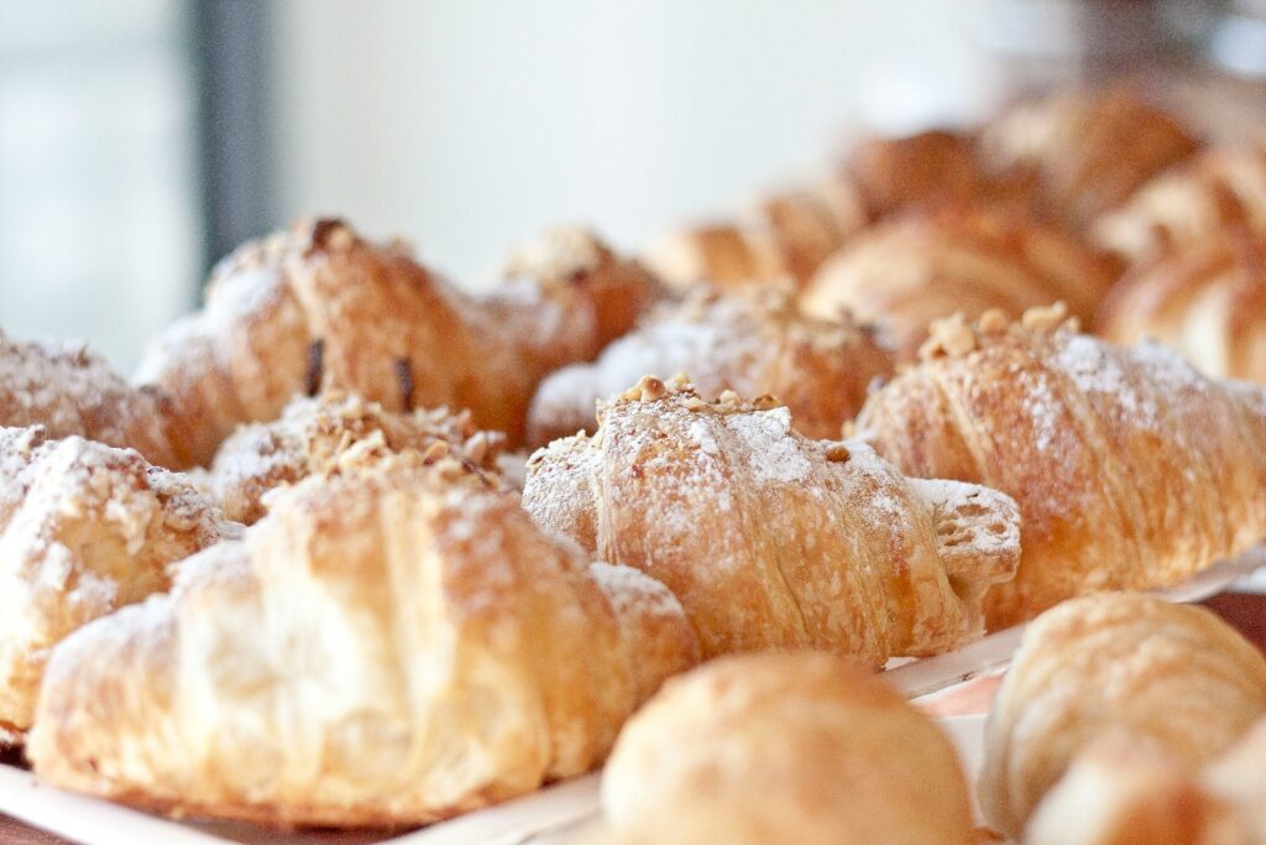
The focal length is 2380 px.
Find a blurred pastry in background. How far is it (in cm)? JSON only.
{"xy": [726, 363], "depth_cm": 67.0}
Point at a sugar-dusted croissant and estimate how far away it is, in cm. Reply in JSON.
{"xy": [361, 662], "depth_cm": 45.2}
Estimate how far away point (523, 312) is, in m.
0.716
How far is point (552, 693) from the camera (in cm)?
46.2
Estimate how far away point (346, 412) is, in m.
0.589
